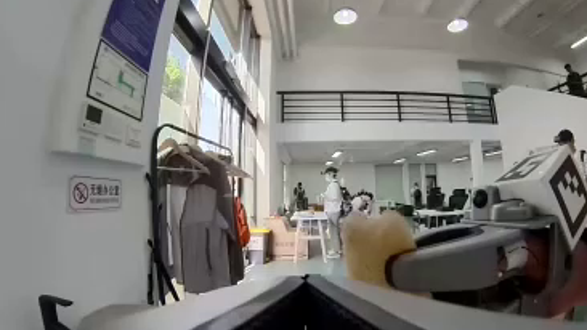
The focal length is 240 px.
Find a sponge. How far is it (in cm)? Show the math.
Position in the image: (374, 242)
Edge pixels: (343, 252), (414, 246)
Size in pixels = √((414 − 343)² + (252 − 246)²) = 71 px
Physical size ≈ 5.1 cm
Depth = focal length × physical size ÷ size in pixels = 240 × 5.1 ÷ 71 = 17.2 cm
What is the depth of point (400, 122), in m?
5.49
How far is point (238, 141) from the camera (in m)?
3.49
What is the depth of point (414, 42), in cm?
559.7
